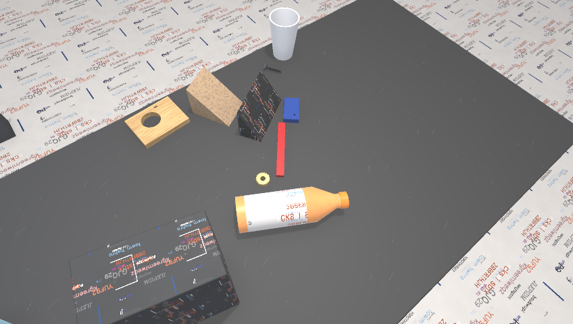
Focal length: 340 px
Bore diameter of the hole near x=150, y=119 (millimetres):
40
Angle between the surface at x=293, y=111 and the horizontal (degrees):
1
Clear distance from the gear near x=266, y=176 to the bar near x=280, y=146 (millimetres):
14
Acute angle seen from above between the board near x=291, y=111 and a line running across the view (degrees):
88
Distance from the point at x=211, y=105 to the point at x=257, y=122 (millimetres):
103
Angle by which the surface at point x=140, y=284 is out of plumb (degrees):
90
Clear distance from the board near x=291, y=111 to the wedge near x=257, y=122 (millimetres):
7
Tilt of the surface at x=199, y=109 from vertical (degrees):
0
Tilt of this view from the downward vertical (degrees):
31
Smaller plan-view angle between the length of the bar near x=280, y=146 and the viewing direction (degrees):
3
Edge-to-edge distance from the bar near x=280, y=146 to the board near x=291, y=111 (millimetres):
6
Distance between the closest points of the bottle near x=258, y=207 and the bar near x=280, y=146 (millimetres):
50
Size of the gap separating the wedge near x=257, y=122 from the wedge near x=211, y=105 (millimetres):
27
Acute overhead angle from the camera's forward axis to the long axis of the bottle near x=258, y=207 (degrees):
76
